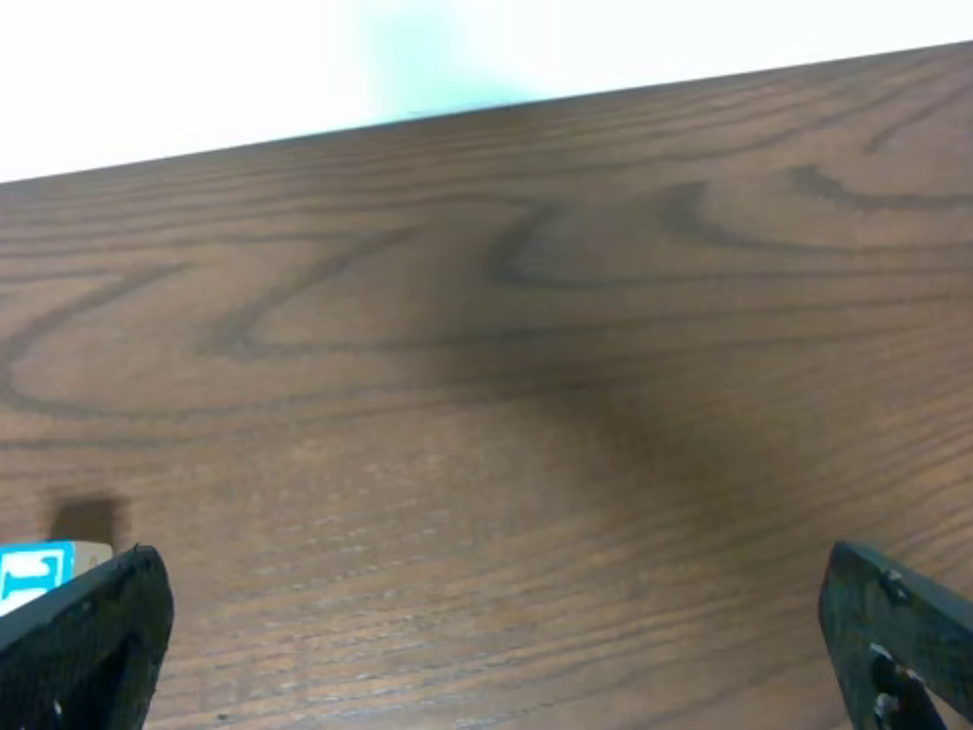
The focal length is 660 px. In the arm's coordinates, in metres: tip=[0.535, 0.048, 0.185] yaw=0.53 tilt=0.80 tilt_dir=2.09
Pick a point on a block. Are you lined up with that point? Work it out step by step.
Block: pixel (35, 566)
Spot straight below the gripper: (478, 612)
Error right in the picture ≈ -0.166 m
Error up in the picture ≈ 0.014 m
Picture right, in the arm's axes = (cos(yaw), sin(yaw)) = (cos(0.53), sin(0.53)) = (0.863, 0.506)
Picture up, in the arm's axes = (-sin(yaw), cos(yaw)) = (-0.506, 0.863)
Move = error right × picture right + error up × picture up = -0.166 × (0.863, 0.506) + 0.014 × (-0.506, 0.863) = (-0.150, -0.072) m
Target = tip + move = (0.535, 0.048) + (-0.150, -0.072) = (0.385, -0.024) m
Length of the move = √((-0.150)² + (-0.072)²) = 0.166 m
Lined up (within 0.02 m)? 0.166 ≥ 0.02, so no
